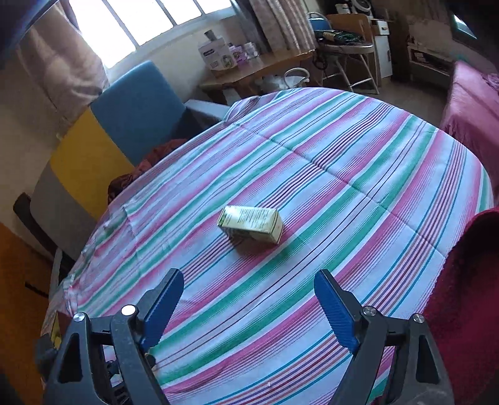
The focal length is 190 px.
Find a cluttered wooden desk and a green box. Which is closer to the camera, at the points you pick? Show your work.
Cluttered wooden desk: at (259, 72), depth ≈ 63.3 cm
Green box: at (251, 223), depth ≈ 20.9 cm
Compare the depths: 20.9 < 63.3
Answer: green box
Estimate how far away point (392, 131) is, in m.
0.23
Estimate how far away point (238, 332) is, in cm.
17.3
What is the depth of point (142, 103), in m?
0.67
